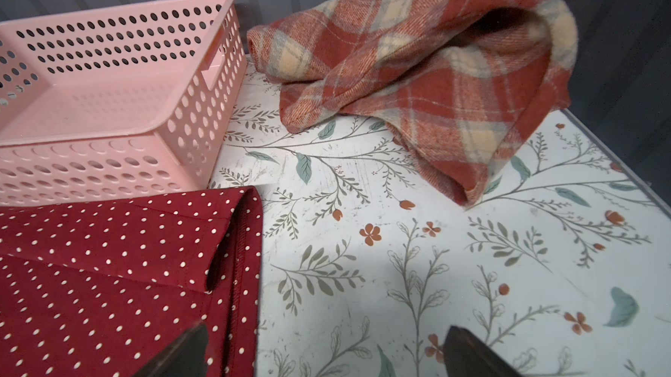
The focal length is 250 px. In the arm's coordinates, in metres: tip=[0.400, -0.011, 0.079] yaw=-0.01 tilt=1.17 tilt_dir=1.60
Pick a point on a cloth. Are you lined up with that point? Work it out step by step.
Cloth: pixel (447, 55)
Going straight down, the gripper lands at: (343, 375)
Error right in the image ≈ 0.107 m
Error up in the image ≈ 0.227 m
Image right, in the arm's axes = (cos(yaw), sin(yaw)) = (cos(-0.01), sin(-0.01)) = (1.000, -0.010)
Image up, in the arm's axes = (-sin(yaw), cos(yaw)) = (0.010, 1.000)
Move = error right × image right + error up × image up = 0.107 × (1.000, -0.010) + 0.227 × (0.010, 1.000) = (0.109, 0.226) m
Target = tip + move = (0.400, -0.011) + (0.109, 0.226) = (0.509, 0.215) m
Distance to move = √(0.109² + 0.226²) = 0.251 m
Lined up (within 0.02 m)? 0.251 ≥ 0.02, so no
